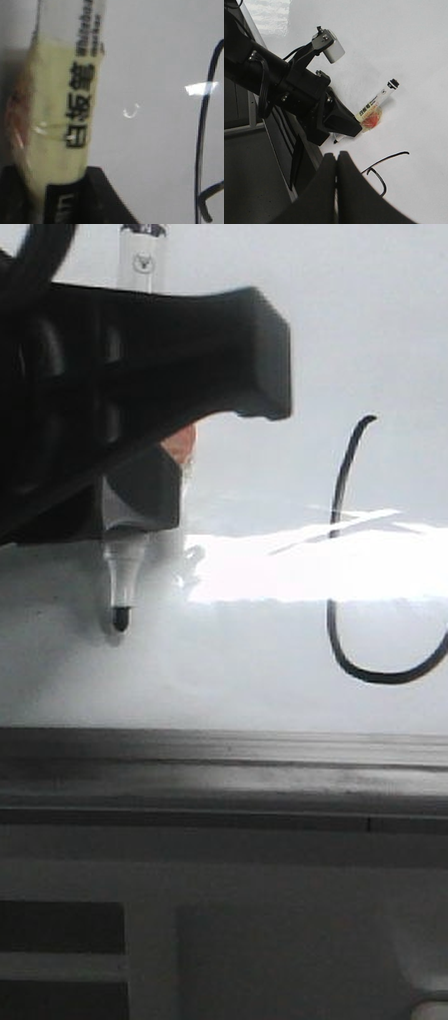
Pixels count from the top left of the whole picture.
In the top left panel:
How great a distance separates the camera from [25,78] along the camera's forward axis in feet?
0.333

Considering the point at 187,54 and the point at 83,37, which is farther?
the point at 187,54

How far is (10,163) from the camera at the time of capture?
4.67 inches

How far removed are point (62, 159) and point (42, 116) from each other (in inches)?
0.46

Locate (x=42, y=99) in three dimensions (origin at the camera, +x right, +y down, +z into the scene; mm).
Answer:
(-15, -3, 96)

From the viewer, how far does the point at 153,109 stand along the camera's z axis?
0.139 m

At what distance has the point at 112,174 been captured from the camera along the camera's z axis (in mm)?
136

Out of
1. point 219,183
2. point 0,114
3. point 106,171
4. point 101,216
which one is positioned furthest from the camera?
point 219,183

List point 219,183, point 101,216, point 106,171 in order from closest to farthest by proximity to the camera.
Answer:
point 101,216 → point 106,171 → point 219,183

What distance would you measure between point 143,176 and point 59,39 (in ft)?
0.213

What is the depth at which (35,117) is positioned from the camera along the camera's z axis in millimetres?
98

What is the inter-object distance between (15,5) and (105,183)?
0.050m

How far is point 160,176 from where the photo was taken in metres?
0.146

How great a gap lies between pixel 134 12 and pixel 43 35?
0.042m

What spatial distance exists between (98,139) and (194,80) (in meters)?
0.038

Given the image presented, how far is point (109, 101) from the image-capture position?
0.130 m

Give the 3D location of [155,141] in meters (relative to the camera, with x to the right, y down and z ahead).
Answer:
(0.013, 0.009, 0.142)

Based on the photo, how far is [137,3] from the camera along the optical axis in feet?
0.418

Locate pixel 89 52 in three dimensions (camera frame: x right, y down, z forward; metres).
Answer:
(-0.005, -0.013, 0.093)

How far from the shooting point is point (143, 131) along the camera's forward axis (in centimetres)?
13.9

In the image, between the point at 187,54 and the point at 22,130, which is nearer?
the point at 22,130

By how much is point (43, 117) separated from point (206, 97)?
7.0 centimetres

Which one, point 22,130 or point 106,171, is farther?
point 106,171
